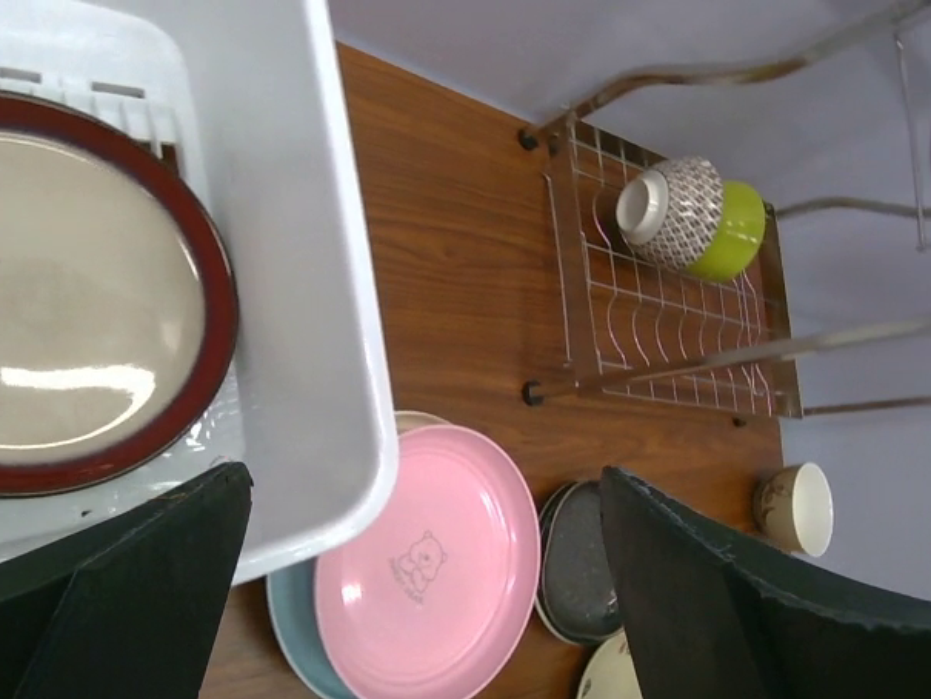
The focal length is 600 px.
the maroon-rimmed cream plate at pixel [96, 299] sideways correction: left: 19.3 cm
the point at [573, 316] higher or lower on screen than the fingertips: higher
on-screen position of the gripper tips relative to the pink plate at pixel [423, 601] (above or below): above
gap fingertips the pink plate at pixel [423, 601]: 32.1 cm
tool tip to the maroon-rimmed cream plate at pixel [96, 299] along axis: 17.5 cm
